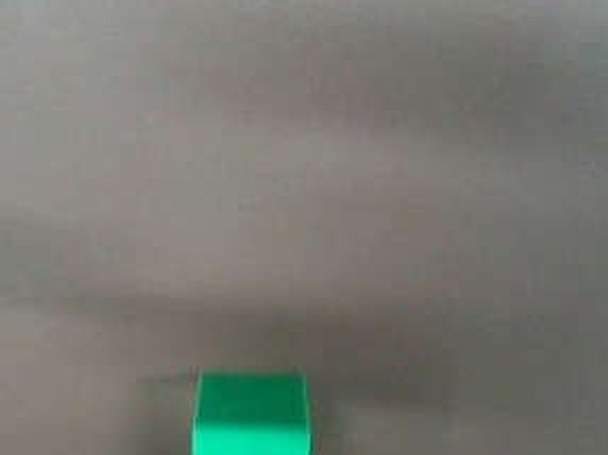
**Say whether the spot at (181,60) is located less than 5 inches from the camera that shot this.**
No.

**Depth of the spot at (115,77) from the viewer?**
9.7 inches.

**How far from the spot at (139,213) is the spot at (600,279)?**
5.9 inches.

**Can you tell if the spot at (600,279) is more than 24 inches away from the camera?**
No.

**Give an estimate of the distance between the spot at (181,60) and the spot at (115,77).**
0.8 inches.

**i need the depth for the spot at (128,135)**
9.9 inches.

